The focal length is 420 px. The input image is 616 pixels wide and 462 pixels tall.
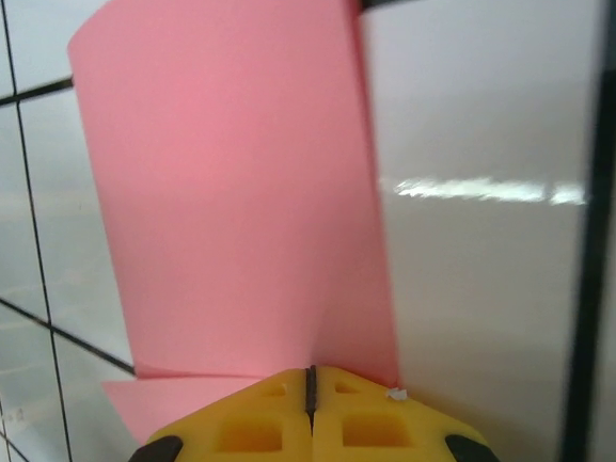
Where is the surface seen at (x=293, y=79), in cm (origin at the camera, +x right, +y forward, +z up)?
(-0.3, 8.0, 2.9)

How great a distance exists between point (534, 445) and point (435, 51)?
6.7cm

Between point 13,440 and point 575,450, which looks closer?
point 575,450

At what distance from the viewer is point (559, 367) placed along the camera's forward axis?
65 millimetres

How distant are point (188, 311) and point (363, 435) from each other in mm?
62

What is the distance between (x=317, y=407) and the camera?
0.070 meters

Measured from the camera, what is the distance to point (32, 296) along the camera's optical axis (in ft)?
0.644

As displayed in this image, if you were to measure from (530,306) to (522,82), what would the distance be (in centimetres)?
3.4

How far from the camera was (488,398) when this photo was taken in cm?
7.2

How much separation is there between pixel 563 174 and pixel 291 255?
4.9 cm

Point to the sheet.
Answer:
[228,189]

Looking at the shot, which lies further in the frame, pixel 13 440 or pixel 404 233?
pixel 13 440

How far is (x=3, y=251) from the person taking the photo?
0.211 meters

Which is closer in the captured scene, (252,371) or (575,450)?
(575,450)

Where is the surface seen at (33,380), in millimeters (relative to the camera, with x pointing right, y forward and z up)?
(-143, 215, -78)

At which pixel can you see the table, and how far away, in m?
(474,296), 0.071 m

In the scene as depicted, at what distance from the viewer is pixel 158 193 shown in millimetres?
113

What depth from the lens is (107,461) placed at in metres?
0.175

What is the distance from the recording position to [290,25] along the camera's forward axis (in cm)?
7.9
